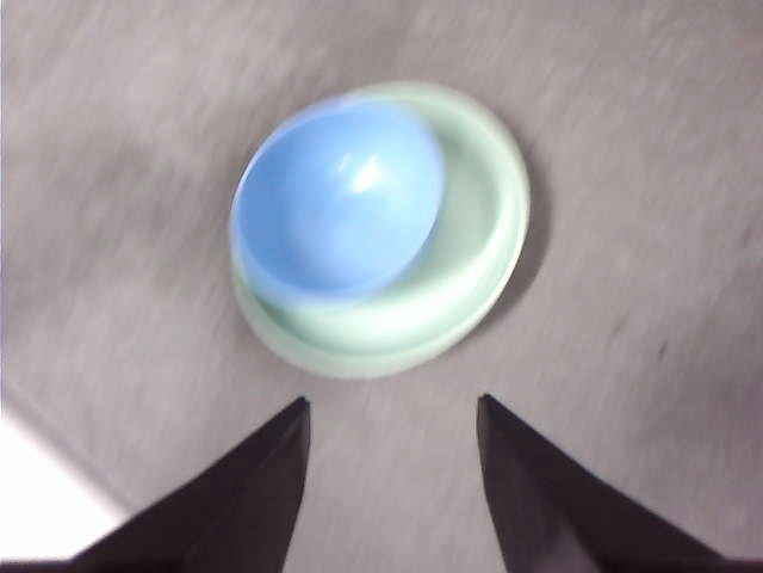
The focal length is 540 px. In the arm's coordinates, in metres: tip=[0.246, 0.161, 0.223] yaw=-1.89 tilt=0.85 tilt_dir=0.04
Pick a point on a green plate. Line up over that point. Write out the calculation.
Green plate: pixel (388, 333)
Going straight down, the gripper lands at: (522, 477)
Offset right in the image ≈ -0.075 m
Offset up in the image ≈ 0.087 m
Image right, in the arm's axes = (cos(yaw), sin(yaw)) = (cos(-1.89), sin(-1.89)) = (-0.314, -0.949)
Image up, in the arm's axes = (-sin(yaw), cos(yaw)) = (0.949, -0.314)
Move = offset right × image right + offset up × image up = -0.075 × (-0.314, -0.949) + 0.087 × (0.949, -0.314) = (0.106, 0.044) m
Goal = tip + move = (0.246, 0.161) + (0.106, 0.044) = (0.352, 0.205) m
Distance to move = √(0.106² + 0.044²) = 0.115 m
Already lined up (within 0.02 m)? 0.115 ≥ 0.02, so no
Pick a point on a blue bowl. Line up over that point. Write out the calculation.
Blue bowl: pixel (337, 199)
Going straight down, the gripper lands at: (522, 477)
Offset right in the image ≈ -0.110 m
Offset up in the image ≈ 0.187 m
Image right, in the arm's axes = (cos(yaw), sin(yaw)) = (cos(-1.89), sin(-1.89)) = (-0.314, -0.949)
Image up, in the arm's axes = (-sin(yaw), cos(yaw)) = (0.949, -0.314)
Move = offset right × image right + offset up × image up = -0.110 × (-0.314, -0.949) + 0.187 × (0.949, -0.314) = (0.212, 0.046) m
Goal = tip + move = (0.246, 0.161) + (0.212, 0.046) = (0.458, 0.207) m
Distance to move = √(0.212² + 0.046²) = 0.217 m
Already lined up (within 0.02 m)? 0.217 ≥ 0.02, so no
